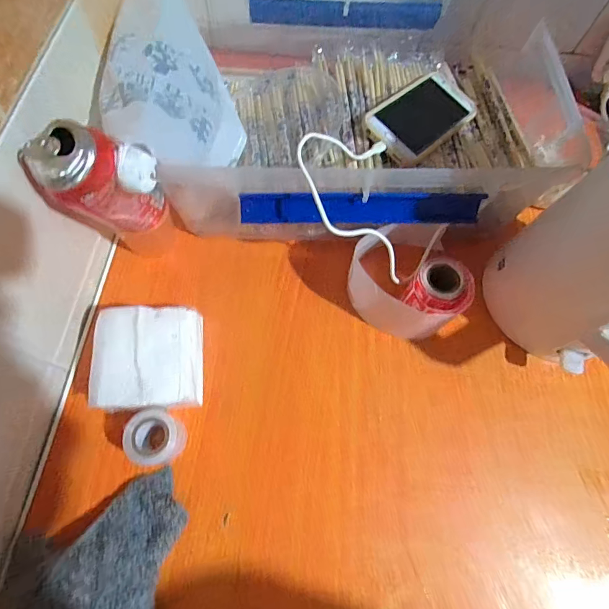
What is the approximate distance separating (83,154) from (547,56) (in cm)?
47.2

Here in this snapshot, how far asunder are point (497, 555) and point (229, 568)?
241mm

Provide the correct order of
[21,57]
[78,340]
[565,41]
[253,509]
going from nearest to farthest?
1. [21,57]
2. [253,509]
3. [78,340]
4. [565,41]

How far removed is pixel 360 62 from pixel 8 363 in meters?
0.49

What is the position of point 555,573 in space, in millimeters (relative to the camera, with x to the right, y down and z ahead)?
(224, 241, 345)

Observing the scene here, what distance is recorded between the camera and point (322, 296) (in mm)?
431

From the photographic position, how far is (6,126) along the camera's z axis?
10.85 inches

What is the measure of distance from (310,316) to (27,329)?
0.26 m

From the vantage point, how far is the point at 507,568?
0.34 metres

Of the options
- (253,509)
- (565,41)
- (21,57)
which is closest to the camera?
(21,57)

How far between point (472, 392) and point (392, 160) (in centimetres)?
26.0

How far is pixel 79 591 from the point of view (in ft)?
0.94

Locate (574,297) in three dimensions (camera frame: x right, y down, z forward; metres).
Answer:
(0.264, -0.007, 0.375)

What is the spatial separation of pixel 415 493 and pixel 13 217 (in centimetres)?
42.1

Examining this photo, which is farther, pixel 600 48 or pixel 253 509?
pixel 600 48

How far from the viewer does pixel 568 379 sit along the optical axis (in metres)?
0.41

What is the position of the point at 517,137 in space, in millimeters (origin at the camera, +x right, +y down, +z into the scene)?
(242, -190, 432)

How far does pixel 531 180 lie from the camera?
1.296 ft

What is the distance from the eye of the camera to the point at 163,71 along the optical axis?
1.177 feet

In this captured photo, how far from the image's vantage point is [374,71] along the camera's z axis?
45.9cm

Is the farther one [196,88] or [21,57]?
[196,88]

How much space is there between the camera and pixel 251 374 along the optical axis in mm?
391

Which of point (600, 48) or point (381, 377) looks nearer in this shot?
point (381, 377)
